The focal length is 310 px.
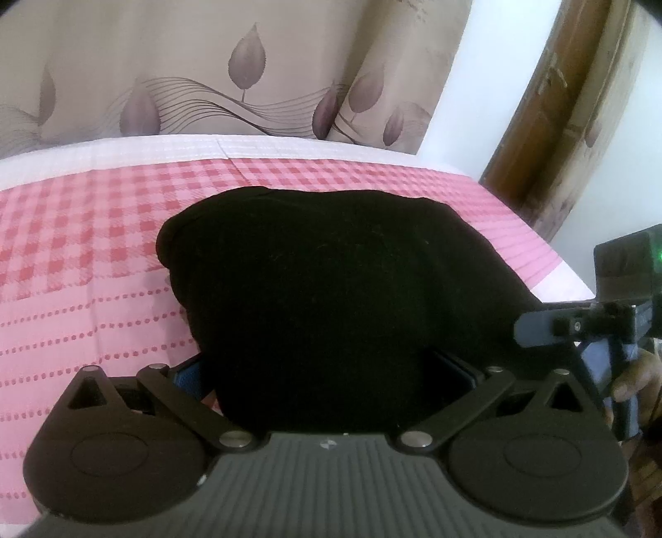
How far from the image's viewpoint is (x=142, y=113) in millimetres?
288

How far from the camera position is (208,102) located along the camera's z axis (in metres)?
0.331

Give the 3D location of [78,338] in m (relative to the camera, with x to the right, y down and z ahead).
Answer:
(-0.136, 0.032, 0.129)

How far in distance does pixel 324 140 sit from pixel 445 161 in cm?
38.9

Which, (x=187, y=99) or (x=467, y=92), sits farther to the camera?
(x=467, y=92)

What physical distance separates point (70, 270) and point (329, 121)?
42.6 centimetres

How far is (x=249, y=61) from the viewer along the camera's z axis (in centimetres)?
31.7

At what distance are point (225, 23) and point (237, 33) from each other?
22 mm

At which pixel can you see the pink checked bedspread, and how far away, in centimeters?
(83, 248), 17.2 centimeters

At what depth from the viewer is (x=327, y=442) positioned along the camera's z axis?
60 mm

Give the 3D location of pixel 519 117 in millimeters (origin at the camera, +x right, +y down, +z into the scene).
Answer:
(603, -507, 735)

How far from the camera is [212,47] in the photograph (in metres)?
0.278

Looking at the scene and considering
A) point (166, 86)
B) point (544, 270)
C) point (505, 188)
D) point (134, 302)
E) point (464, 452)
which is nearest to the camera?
point (464, 452)

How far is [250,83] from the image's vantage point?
343mm

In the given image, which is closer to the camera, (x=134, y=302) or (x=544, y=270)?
(x=134, y=302)

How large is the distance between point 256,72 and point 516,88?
0.748 metres

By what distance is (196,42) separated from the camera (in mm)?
262

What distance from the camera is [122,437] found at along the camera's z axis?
5.4 centimetres

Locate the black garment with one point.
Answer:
(331,289)
